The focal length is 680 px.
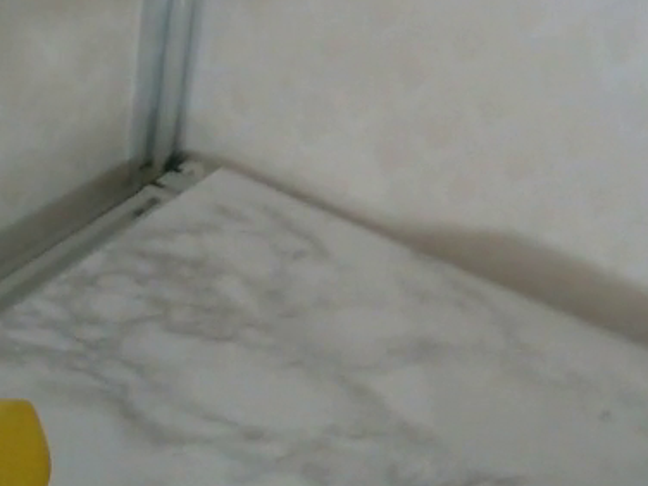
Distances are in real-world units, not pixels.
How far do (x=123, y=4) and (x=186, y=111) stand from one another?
0.368ft

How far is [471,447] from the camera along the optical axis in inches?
14.52

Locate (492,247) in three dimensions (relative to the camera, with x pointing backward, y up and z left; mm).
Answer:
(-510, -3, -129)

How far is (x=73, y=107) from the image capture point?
47.8cm

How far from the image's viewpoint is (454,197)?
0.504 m

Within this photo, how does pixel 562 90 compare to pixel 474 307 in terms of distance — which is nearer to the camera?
pixel 562 90

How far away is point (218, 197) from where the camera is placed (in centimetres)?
52.1

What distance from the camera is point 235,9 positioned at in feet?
1.656

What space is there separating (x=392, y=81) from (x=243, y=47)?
0.394 feet

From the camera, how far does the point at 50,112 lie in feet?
1.505

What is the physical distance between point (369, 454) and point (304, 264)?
15.9cm

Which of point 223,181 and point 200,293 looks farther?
point 223,181

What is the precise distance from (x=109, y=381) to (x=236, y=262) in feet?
0.428

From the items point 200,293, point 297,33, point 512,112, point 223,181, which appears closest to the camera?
point 200,293

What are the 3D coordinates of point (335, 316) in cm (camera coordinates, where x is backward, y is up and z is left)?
(-43.6, -4.7, -0.8)

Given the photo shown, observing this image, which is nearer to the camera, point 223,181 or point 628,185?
point 628,185

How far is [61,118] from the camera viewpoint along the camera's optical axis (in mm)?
472

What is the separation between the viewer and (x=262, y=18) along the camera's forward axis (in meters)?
0.499

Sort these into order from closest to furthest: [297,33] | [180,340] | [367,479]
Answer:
1. [367,479]
2. [180,340]
3. [297,33]

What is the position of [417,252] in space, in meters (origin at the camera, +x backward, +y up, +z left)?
(-0.519, -0.007, -0.073)

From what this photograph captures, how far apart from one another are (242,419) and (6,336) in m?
0.131

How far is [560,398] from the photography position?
417 mm

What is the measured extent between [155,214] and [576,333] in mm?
313
